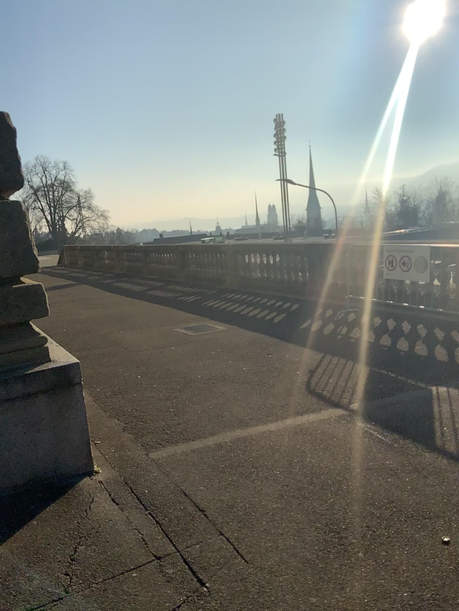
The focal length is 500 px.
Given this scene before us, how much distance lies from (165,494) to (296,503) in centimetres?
74

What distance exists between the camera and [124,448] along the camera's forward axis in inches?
136

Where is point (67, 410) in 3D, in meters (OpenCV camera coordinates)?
(-0.99, 0.68, 3.08)

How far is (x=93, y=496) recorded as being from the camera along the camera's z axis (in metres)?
2.88

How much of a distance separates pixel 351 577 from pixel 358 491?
2.23ft

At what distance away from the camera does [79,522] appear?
104 inches

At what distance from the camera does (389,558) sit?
2242 mm

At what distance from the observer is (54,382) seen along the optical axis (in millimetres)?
3016

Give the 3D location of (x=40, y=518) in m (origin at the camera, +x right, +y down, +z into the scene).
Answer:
(-1.00, 1.17, 2.68)

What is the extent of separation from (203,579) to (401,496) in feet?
3.91

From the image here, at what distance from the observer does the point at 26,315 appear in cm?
303

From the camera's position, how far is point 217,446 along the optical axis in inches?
134

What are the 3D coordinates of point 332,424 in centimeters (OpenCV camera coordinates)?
(75, 91, 365)

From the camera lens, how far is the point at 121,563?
2.30m

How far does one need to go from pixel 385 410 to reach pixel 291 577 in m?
2.12

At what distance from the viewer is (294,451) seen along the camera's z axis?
10.8 ft
